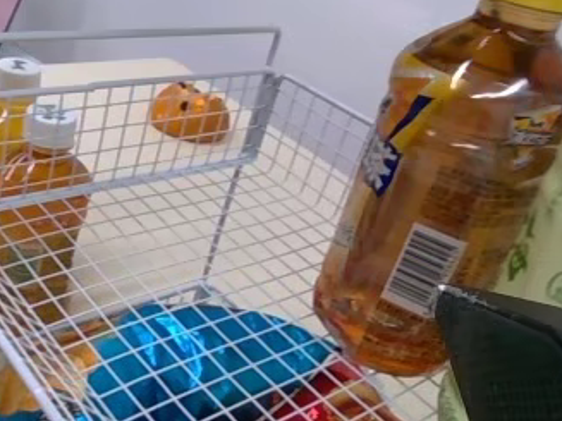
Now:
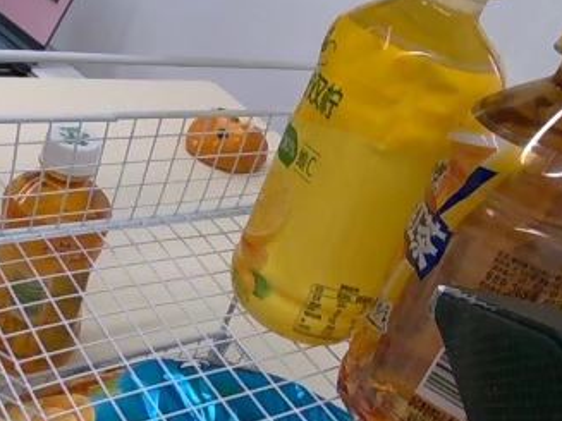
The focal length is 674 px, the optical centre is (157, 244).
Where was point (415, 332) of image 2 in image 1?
[377, 245]
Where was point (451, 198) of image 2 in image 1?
[397, 125]
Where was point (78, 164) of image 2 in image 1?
[61, 134]
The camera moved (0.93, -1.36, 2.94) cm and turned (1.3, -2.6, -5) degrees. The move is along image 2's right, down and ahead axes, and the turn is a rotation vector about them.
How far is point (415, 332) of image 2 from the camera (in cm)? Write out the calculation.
In image 1: (377, 245)
Lens distortion: small
Corrected for the turn = (377, 245) rotated by (-1.3, 2.6, 5) degrees = (410, 281)
Shift in y = 281 - 332 = -51 px
Pixels from centre = 281 - 244 = 37 px
Depth = (focal length · move down - pixels from centre · move ahead) / shift = (674 · (-1.36) - 37 · 2.94) / (-51) = (-916.64 - 108.78) / (-51) = -1025.42 / (-51) = 20.1 cm
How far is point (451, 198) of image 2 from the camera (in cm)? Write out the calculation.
In image 1: (397, 125)
Lens distortion: small
Corrected for the turn = (397, 125) rotated by (-1.3, 2.6, 5) degrees = (440, 162)
Shift in y = 162 - 198 = -36 px
Pixels from centre = 162 - 244 = -82 px
Depth = (focal length · move down - pixels from centre · move ahead) / shift = (674 · (-1.36) - (-82) · 2.94) / (-36) = (-916.64 - (-241.08)) / (-36) = -675.56 / (-36) = 18.8 cm
